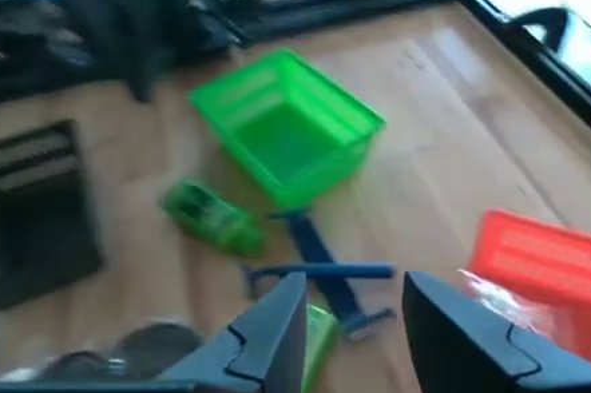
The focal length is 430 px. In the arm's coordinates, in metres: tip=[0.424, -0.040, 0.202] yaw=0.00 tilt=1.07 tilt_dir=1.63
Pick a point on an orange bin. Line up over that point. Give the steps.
Orange bin: pixel (576, 273)
Going straight down, the gripper lands: below the picture
Offset right in the picture ≈ 0.153 m
Offset up in the picture ≈ 0.107 m
Picture right, in the arm's axes = (cos(yaw), sin(yaw)) = (cos(0.00), sin(0.00)) = (1.000, 0.000)
Picture up, in the arm's axes = (-sin(yaw), cos(yaw)) = (0.000, 1.000)
Move = offset right × picture right + offset up × picture up = 0.153 × (1.000, 0.000) + 0.107 × (0.000, 1.000) = (0.153, 0.107) m
New position = tip + move = (0.424, -0.040) + (0.153, 0.107) = (0.577, 0.067) m
Distance to move = √(0.153² + 0.107²) = 0.187 m
Lined up already (within 0.02 m)? 0.187 ≥ 0.02, so no
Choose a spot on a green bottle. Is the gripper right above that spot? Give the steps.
Green bottle: pixel (206, 214)
Going straight down, the gripper lands: below the picture
Offset right in the picture ≈ -0.121 m
Offset up in the picture ≈ 0.170 m
Picture right, in the arm's axes = (cos(yaw), sin(yaw)) = (cos(0.00), sin(0.00)) = (1.000, 0.000)
Picture up, in the arm's axes = (-sin(yaw), cos(yaw)) = (0.000, 1.000)
Move = offset right × picture right + offset up × picture up = -0.121 × (1.000, 0.000) + 0.170 × (0.000, 1.000) = (-0.121, 0.170) m
New position = tip + move = (0.424, -0.040) + (-0.121, 0.170) = (0.303, 0.130) m
Distance to move = √((-0.121)² + 0.170²) = 0.209 m
Lined up (within 0.02 m)? 0.209 ≥ 0.02, so no
